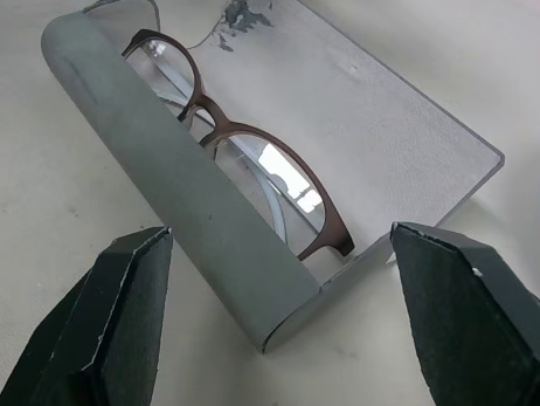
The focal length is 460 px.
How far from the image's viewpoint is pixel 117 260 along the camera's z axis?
76 mm

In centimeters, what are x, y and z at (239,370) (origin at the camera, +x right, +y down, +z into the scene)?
(-0.9, 4.8, 13.4)

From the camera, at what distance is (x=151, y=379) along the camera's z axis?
0.084 metres

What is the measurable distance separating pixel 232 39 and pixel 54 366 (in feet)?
0.662

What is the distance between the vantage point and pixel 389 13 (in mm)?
340

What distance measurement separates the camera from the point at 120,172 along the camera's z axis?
6.60 inches

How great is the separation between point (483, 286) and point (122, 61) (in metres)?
0.136

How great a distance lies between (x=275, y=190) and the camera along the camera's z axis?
183 millimetres

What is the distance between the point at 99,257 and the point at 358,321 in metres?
0.105

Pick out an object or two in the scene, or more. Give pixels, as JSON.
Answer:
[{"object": "glasses", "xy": [240, 152]}]

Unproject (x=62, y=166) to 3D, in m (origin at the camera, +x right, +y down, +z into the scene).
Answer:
(-0.075, -0.013, 0.160)

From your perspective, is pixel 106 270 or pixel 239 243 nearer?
pixel 106 270

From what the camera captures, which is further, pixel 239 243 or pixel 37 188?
pixel 37 188

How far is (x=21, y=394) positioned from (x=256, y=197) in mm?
129

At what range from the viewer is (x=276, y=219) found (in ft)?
0.577

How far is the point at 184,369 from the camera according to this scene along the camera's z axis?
0.422ft

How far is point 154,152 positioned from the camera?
139 mm

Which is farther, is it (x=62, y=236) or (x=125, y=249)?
(x=62, y=236)
